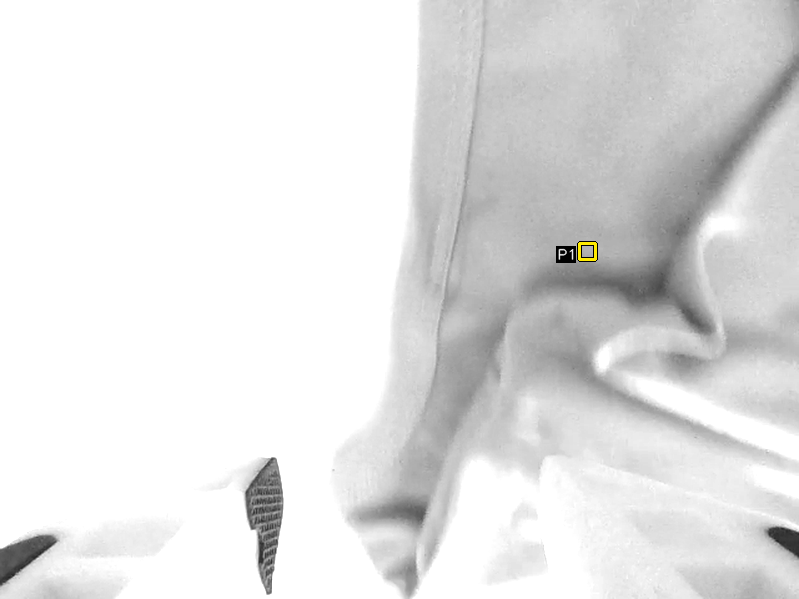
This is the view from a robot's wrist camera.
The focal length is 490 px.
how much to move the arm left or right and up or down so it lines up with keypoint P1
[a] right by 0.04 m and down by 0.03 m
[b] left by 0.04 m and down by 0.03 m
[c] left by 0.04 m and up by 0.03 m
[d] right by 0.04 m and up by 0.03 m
d
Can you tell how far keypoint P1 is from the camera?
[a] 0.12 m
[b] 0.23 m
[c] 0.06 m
a
